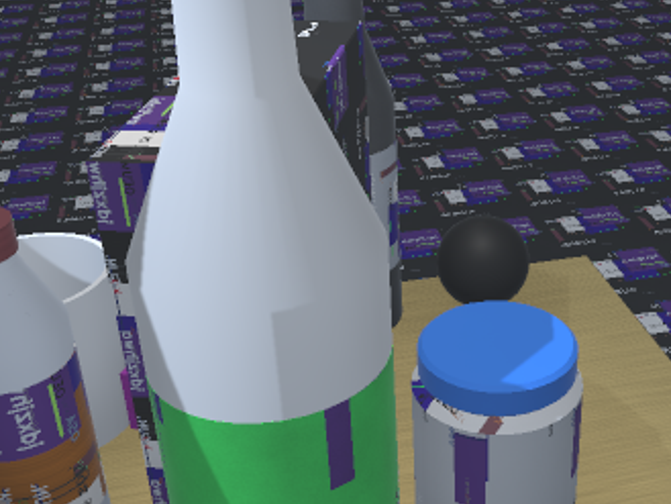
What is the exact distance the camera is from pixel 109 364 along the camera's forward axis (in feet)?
1.673

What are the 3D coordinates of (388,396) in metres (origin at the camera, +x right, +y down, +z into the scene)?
(0.016, 0.045, 0.310)

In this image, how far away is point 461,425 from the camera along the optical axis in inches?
15.34

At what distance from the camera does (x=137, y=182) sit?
0.347m

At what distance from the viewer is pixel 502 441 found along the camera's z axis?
1.265ft

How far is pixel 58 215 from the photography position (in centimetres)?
232.6

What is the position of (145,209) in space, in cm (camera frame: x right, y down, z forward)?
(-5.2, -1.2, 28.3)

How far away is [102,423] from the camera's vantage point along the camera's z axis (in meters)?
0.516

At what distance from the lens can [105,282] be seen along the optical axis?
1.633 ft

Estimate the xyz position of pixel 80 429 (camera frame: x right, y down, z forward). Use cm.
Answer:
(-10.7, 7.5, 43.8)

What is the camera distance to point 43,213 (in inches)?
92.11

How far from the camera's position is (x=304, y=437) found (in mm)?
288
